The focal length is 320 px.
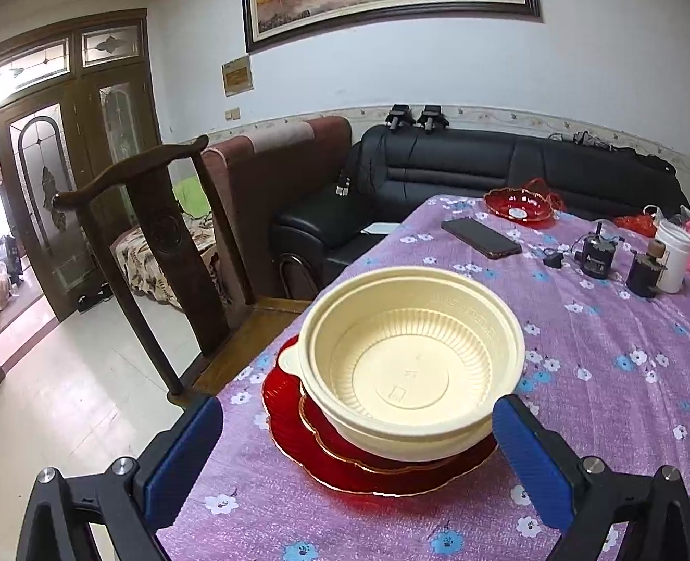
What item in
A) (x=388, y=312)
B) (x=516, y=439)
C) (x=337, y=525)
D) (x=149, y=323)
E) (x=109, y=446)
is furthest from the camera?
(x=149, y=323)

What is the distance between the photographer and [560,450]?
0.062 metres

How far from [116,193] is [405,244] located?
114.98 inches

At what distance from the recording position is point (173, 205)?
0.674m

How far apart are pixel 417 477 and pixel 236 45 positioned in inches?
107.51

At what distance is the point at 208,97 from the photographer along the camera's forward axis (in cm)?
223.9

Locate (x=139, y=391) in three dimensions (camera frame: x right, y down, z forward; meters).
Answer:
(-1.073, 0.554, 1.339)

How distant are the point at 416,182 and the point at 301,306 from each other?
992 mm

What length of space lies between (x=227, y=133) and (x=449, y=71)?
1796mm

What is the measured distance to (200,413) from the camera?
0.087 m

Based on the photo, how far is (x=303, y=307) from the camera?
912 millimetres

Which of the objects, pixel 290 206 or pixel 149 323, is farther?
pixel 149 323

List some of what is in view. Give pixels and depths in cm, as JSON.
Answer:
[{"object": "red plates", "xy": [359, 463], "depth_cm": 20.2}]

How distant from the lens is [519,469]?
0.239ft

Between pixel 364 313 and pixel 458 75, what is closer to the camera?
pixel 364 313

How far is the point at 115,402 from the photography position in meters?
1.277

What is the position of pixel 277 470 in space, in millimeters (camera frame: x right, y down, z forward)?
(-57, 154, 225)

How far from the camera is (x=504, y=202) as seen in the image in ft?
2.229
